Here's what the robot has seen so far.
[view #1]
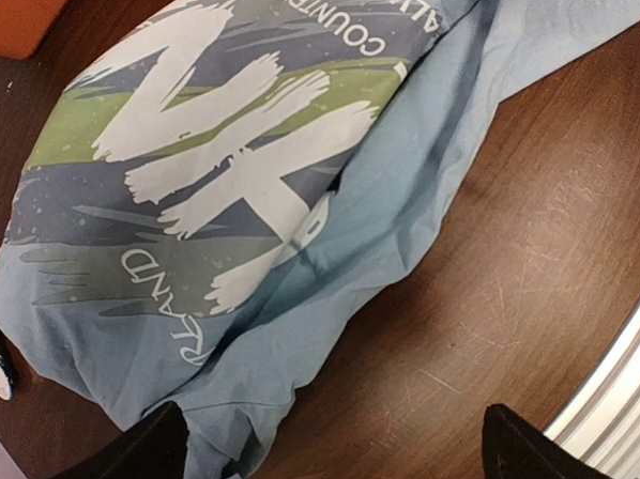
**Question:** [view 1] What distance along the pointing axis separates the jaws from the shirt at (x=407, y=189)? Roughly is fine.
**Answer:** 4 in

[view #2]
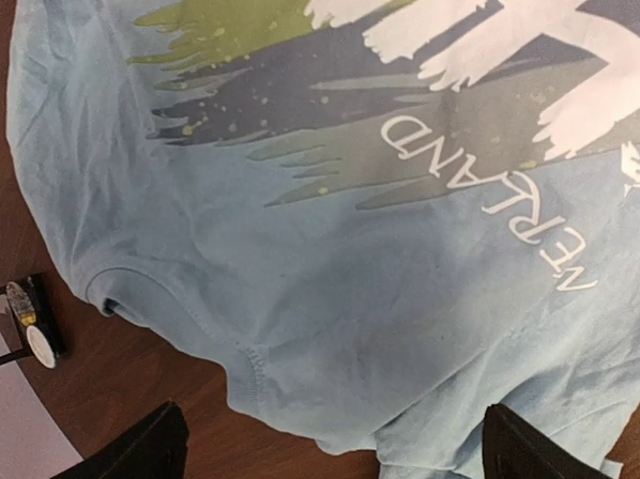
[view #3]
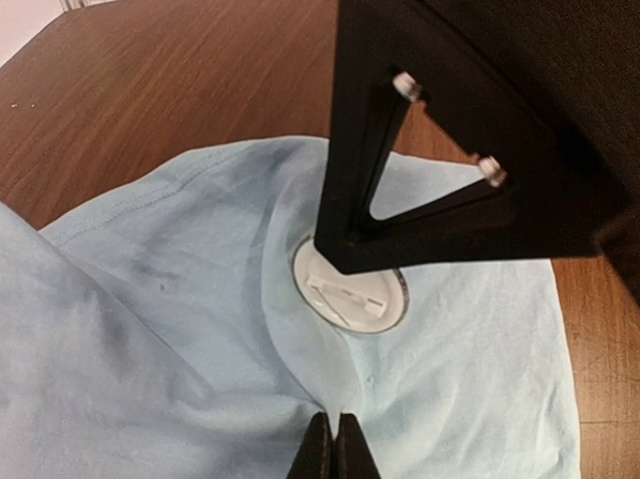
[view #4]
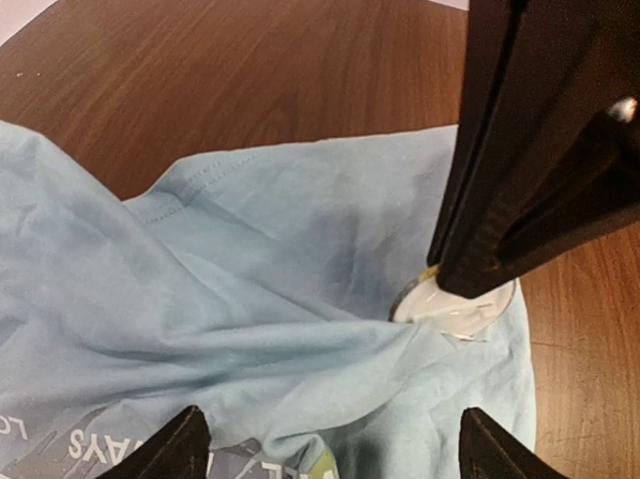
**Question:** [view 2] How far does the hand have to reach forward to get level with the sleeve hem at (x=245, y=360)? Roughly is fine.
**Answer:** 2 in

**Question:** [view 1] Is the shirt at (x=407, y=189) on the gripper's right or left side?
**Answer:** right

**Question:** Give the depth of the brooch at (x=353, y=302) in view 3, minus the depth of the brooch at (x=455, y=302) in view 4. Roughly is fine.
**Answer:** 1 in

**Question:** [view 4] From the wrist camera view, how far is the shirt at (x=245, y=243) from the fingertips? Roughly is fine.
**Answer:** 4 in

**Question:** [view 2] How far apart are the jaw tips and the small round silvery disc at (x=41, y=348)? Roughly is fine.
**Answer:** 11 in

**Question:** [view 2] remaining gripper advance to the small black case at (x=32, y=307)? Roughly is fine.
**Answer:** 5 in

